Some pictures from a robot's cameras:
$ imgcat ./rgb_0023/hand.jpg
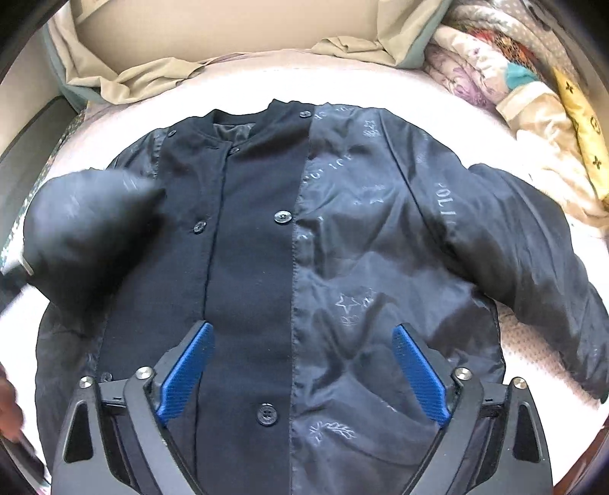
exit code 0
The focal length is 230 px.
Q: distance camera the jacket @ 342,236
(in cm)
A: 17.9
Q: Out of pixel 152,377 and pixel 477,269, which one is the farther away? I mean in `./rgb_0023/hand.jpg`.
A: pixel 477,269
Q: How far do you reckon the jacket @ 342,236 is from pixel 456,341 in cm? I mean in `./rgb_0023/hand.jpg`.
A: 11.6
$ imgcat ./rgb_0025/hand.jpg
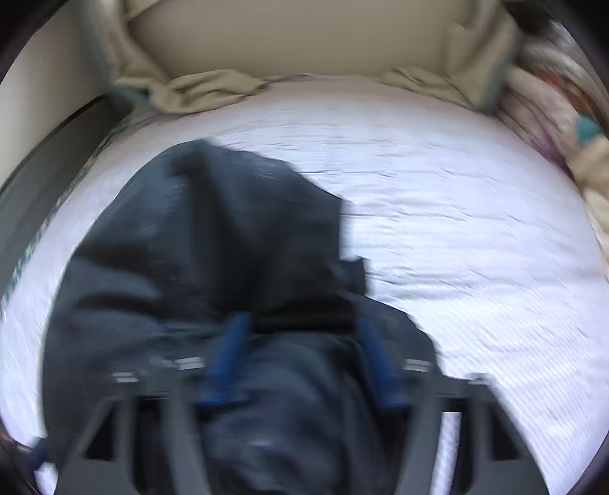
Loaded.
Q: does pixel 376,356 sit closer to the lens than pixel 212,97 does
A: yep
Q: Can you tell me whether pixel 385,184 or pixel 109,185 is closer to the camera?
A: pixel 385,184
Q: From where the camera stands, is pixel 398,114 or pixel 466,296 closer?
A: pixel 466,296
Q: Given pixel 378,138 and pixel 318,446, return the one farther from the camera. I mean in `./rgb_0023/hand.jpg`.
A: pixel 378,138
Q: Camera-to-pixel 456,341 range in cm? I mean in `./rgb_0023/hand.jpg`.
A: 12.8
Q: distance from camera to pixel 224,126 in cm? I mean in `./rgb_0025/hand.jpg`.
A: 41.2
